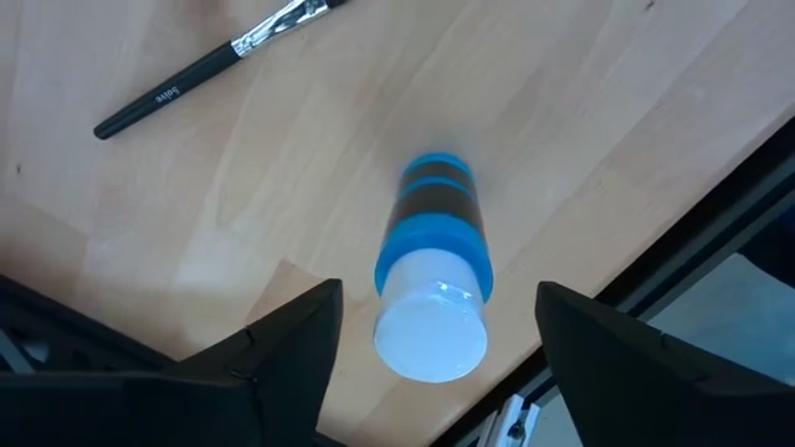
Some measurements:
Suppose a fan blew on the dark brush near (213, 66) from the side that faces the centre of the picture. Which way would it get pushed, right or left? Return JSON. Answer: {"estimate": "left"}
Which way should the wrist camera pan, left or right, to bring the dark brush near (213, 66) to the middle of the image? Return JSON. Answer: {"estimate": "left"}
If a depth image from this camera shows near things brighter, would the white cap near (432, 282) appear darker than the dark brush near (213, 66)? Return JSON. Answer: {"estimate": "no"}
